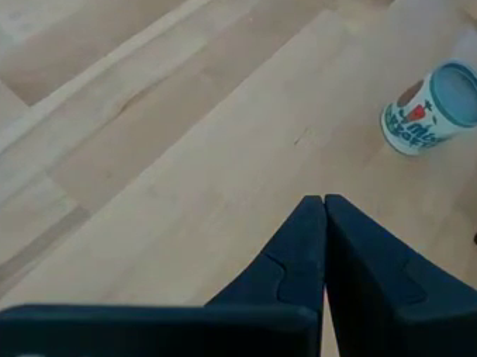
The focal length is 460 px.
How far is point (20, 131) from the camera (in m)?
0.339
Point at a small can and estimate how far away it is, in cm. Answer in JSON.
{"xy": [442, 107], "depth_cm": 39.9}
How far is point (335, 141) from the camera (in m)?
0.440
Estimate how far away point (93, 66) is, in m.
0.378
